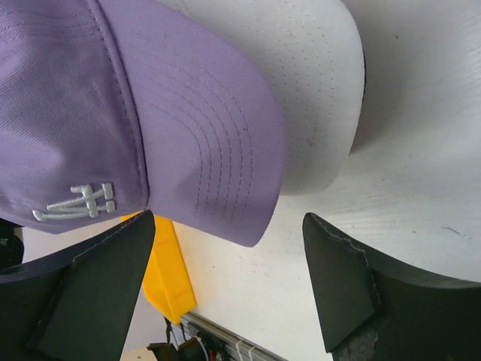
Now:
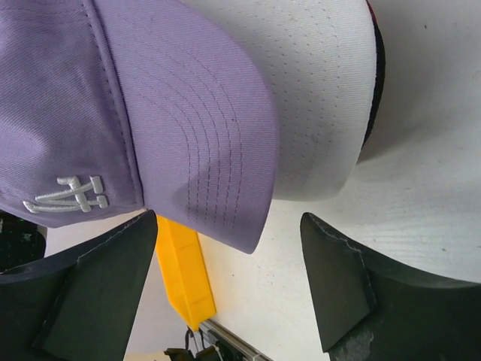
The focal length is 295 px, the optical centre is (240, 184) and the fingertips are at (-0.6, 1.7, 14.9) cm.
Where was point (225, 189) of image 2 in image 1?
[235, 190]
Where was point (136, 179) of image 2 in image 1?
[144, 184]
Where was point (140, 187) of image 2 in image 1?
[147, 191]
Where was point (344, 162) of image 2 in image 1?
[335, 161]
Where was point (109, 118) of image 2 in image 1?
[122, 128]
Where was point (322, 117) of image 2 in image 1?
[317, 123]
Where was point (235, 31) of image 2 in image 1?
[238, 44]
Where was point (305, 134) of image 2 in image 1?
[301, 138]
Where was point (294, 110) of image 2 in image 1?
[292, 117]
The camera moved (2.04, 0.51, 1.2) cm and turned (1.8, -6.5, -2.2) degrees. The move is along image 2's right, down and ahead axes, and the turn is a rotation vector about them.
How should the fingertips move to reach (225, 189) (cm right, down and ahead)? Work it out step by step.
In image 1: (235, 190)
Lens distortion: small
Corrected for the turn = (235, 190) rotated by (-1.8, 6.5, 2.2) degrees = (268, 200)
Parallax in x = 268 - 225 = 43 px
Pixels from centre = 268 - 240 = 28 px
Depth = (focal length × move right - pixels from centre × move ahead) / parallax = (295 × 2.04 - 28 × 1.2) / 43 = (601.8 - 33.6) / 43 = 568.2 / 43 = 13.2 cm
Right of the camera = (x - centre x) × depth / focal length = (225 - 240) × 13.2 / 295 = -0.7 cm
Down from the camera = (y - centre y) × depth / focal length = (189 - 184) × 13.2 / 295 = 0.2 cm
Offset = (right, down, depth) - fingertips = (-0.7, 0.2, 13.2) - (-0.6, 1.7, 14.9) = (-0.1, -1.5, -1.7) cm
If I closed now, would that point be between the fingertips? no
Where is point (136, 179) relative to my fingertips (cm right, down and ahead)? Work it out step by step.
In image 1: (144, 184)
Lens distortion: small
Corrected for the turn = (144, 184) rotated by (-1.8, 6.5, 2.2) degrees = (180, 190)
Parallax in x = 180 - 136 = 44 px
Pixels from centre = 180 - 240 = -60 px
Depth = (focal length × move right - pixels from centre × move ahead) / parallax = (295 × 2.04 - (-60) × 1.2) / 44 = (601.8 - (-72)) / 44 = 673.8 / 44 = 15.3 cm
Right of the camera = (x - centre x) × depth / focal length = (136 - 240) × 15.3 / 295 = -5.4 cm
Down from the camera = (y - centre y) × depth / focal length = (179 - 184) × 15.3 / 295 = -0.3 cm
Offset = (right, down, depth) - fingertips = (-5.4, -0.3, 15.3) - (-0.6, 1.7, 14.9) = (-4.8, -2.0, 0.4) cm
If I closed now, would that point be between the fingertips? no
